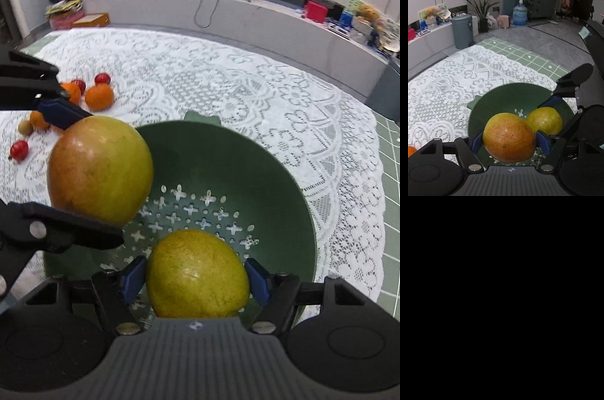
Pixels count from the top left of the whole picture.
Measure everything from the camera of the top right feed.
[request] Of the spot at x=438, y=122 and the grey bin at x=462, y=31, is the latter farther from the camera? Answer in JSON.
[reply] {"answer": true}
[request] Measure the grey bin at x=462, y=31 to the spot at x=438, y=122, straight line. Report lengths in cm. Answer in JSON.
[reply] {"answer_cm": 128.1}
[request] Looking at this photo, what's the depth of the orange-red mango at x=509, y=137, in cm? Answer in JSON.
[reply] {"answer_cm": 11.5}
